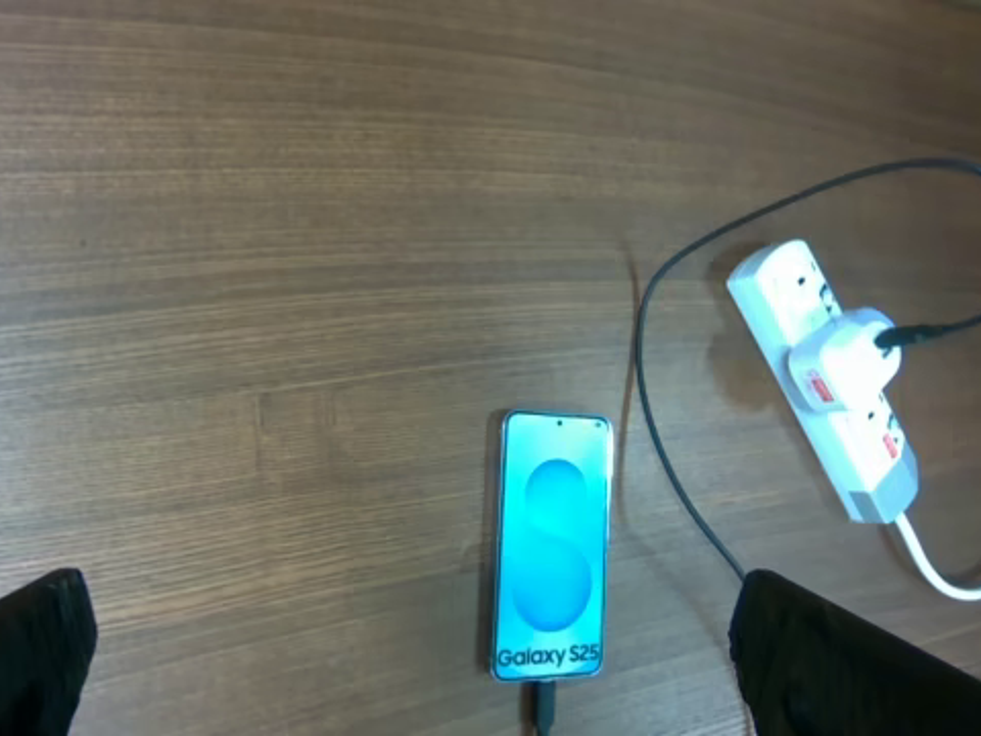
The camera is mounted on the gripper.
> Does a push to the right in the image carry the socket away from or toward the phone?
away from
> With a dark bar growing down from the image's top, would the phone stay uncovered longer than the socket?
yes
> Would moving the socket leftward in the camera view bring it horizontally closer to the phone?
yes
